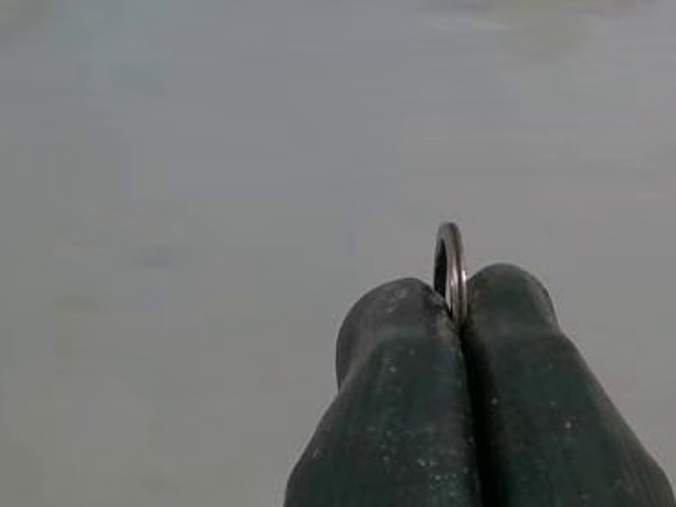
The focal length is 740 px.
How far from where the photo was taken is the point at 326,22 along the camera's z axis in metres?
0.400

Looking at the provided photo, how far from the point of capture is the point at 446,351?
73mm

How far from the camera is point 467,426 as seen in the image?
66 millimetres

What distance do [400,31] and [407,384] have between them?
356 mm

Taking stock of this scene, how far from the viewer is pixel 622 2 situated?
1.227 feet

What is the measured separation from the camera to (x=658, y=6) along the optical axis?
14.66 inches

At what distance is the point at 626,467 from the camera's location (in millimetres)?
59

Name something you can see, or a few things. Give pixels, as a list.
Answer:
- thin metal key ring [449, 264]

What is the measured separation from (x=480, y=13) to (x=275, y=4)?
0.109m

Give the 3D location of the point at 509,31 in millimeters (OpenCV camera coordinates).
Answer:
(92, -119, 389)

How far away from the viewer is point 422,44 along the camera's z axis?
0.399 meters

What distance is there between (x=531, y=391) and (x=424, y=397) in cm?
1.0

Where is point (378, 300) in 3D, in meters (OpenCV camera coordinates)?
(0.005, 0.006, 0.089)

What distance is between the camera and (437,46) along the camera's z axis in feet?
1.304
